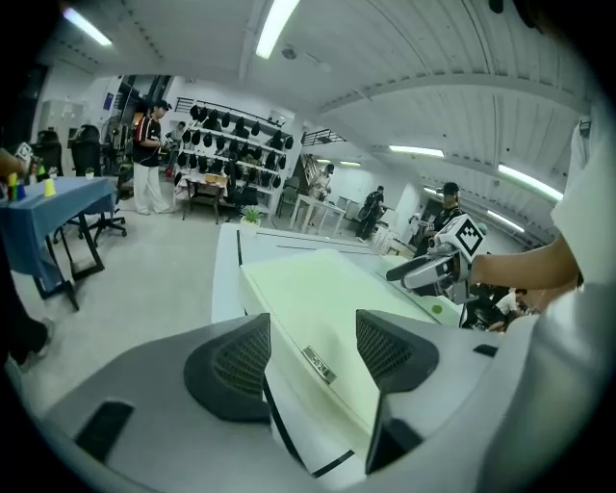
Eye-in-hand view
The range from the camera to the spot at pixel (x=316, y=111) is 273 cm.
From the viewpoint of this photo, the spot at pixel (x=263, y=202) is 342 cm away.
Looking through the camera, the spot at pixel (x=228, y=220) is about 220 cm away.
